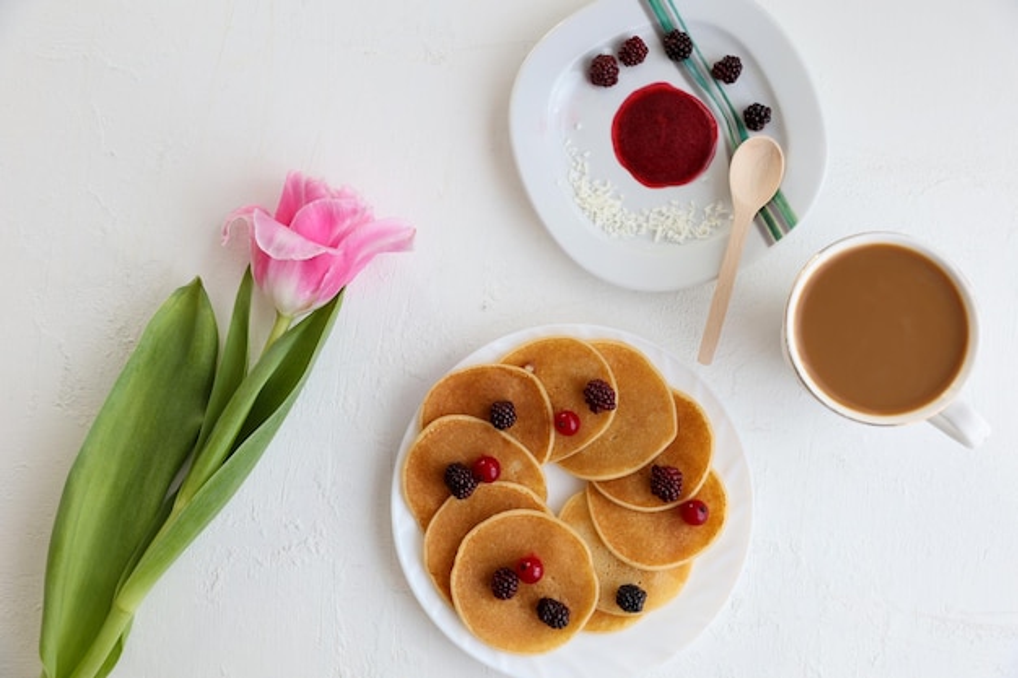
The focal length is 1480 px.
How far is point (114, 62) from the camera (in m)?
0.829
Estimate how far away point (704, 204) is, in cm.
80.7
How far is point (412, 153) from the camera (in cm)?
82.3
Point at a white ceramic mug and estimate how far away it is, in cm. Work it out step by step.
Location: (864, 334)
Edge pixels: (812, 259), (983, 441)
Size in the image = sqrt((983 - 812)**2 + (441 - 259)**2) = 250 px
True size ~ 13.0 cm
Distance from the camera = focal length * true size / size in the image = 1480 * 13.0 / 250 = 77.0 cm
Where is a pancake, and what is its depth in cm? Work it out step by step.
Location: (522, 605)
Edge pixels: (452, 599), (592, 563)
Size in the image = sqrt((592 - 452)**2 + (599 - 563)**2) = 145 px
True size ~ 7.7 cm
Distance from the camera = focal length * true size / size in the image = 1480 * 7.7 / 145 = 78.6 cm
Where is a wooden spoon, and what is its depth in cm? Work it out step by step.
Location: (745, 205)
Edge pixels: (703, 363), (765, 137)
Size in the image = sqrt((765 - 703)**2 + (363 - 137)**2) = 234 px
True size ~ 12.5 cm
Distance from the camera = focal length * true size / size in the image = 1480 * 12.5 / 234 = 79.1 cm
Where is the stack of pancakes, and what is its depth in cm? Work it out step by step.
Location: (587, 519)
Edge pixels: (431, 578), (695, 402)
Size in the image = sqrt((695 - 431)**2 + (578 - 402)**2) = 317 px
True size ~ 16.9 cm
Distance from the camera = focal length * true size / size in the image = 1480 * 16.9 / 317 = 78.9 cm
